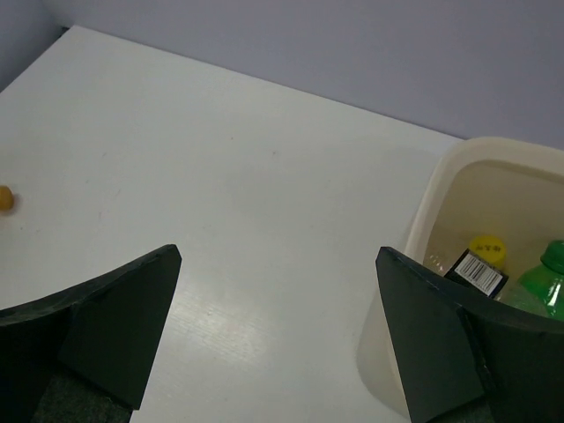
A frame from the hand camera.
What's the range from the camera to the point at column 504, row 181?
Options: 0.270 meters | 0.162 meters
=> 0.270 meters
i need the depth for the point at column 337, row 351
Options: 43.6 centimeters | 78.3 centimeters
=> 43.6 centimeters
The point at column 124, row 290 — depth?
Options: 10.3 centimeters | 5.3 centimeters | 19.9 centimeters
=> 10.3 centimeters
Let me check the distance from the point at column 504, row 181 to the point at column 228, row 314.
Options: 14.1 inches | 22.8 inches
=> 14.1 inches
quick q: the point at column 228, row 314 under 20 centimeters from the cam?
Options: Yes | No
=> No
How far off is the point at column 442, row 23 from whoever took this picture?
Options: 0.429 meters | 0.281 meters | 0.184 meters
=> 0.429 meters
